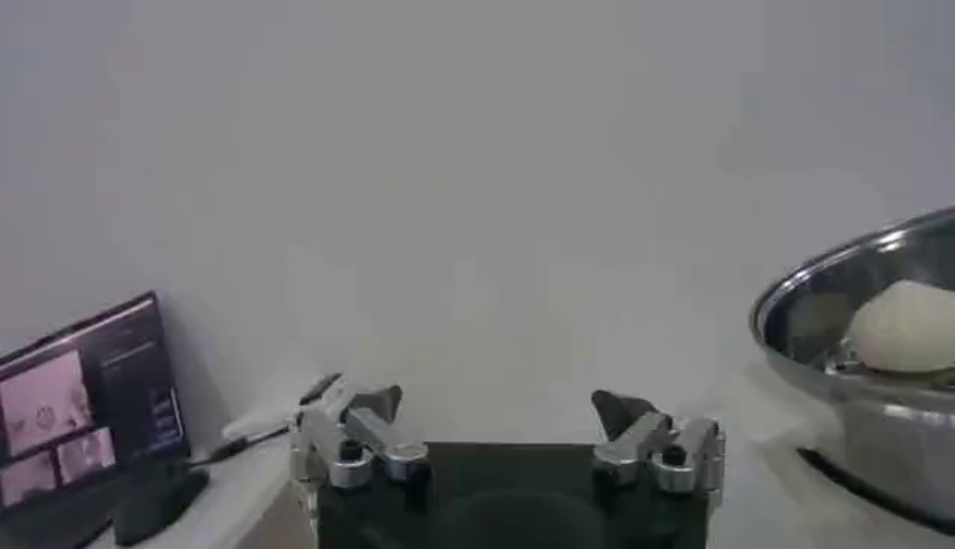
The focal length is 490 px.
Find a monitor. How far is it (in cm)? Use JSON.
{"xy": [91, 418], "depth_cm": 76.5}
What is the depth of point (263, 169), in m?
0.71
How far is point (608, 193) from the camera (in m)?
0.63
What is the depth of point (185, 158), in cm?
73.0
